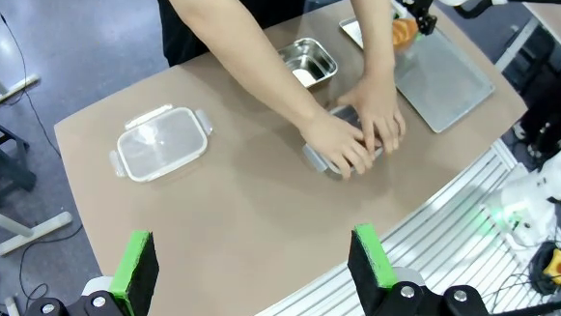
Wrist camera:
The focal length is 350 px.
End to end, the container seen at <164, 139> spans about 9.2 inches.
